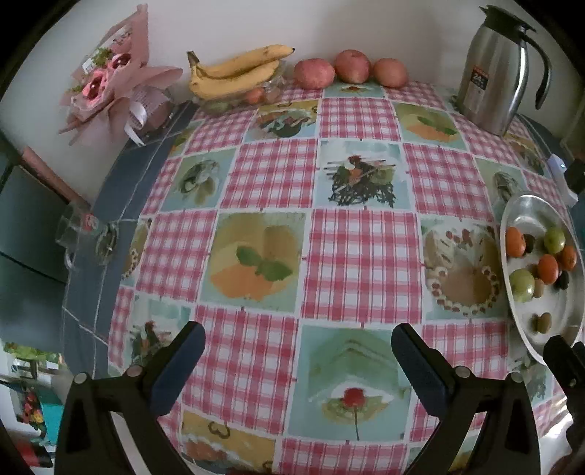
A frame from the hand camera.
Report the depth value at the surface at 240,287.
Options: 24.3 centimeters | 12.7 centimeters

24.3 centimeters

Guess how far the surface at 108,292 is from the lens.
Options: 28.1 centimeters | 16.9 centimeters | 46.6 centimeters | 10.2 centimeters

28.1 centimeters

Which has the larger depth value, the surface at 424,101 or the surface at 190,287?
Options: the surface at 190,287 | the surface at 424,101

the surface at 424,101

Is the surface at 222,148 or is the surface at 468,345 the farther one from the camera?
Options: the surface at 468,345 | the surface at 222,148

the surface at 222,148

does the surface at 419,117 sit further than 70 centimeters away from the lens
Options: Yes | No

No

Checking: how far is the surface at 190,287 from the surface at 222,148?
Options: 11.5 centimeters | 23.7 centimeters

23.7 centimeters

